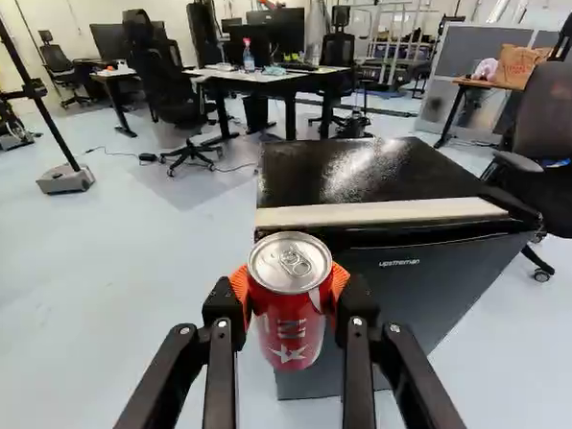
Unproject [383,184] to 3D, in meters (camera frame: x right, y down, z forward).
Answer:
(0.197, -0.059, 0.465)

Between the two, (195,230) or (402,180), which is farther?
(195,230)

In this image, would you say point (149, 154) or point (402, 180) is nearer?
point (402, 180)

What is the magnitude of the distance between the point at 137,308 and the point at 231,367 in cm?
130.8

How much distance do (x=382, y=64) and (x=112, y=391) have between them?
255.77 inches

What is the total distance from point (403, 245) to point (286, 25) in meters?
2.455

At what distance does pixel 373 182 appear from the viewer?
472 mm

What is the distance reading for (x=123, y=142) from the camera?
3161 millimetres

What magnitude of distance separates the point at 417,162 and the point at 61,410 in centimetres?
143.7

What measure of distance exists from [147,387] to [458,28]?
147.58 inches

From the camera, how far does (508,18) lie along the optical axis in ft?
9.129

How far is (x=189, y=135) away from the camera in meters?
2.276

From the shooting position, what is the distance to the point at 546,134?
1.134 metres

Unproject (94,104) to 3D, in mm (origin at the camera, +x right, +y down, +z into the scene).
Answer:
(-4238, -2439, 5217)

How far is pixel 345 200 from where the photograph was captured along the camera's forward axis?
419 millimetres

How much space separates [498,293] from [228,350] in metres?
1.592

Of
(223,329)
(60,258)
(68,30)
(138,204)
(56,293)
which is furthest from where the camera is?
(68,30)

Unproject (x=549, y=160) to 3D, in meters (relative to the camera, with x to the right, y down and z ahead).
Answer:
(1.439, -0.295, 1.202)

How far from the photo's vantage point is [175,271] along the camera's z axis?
1.314 metres

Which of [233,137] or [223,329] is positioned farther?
[233,137]

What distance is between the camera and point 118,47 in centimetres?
255.9

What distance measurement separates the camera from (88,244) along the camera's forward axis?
59.67 inches

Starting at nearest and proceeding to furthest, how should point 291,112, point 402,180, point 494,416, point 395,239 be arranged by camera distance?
point 395,239, point 402,180, point 494,416, point 291,112
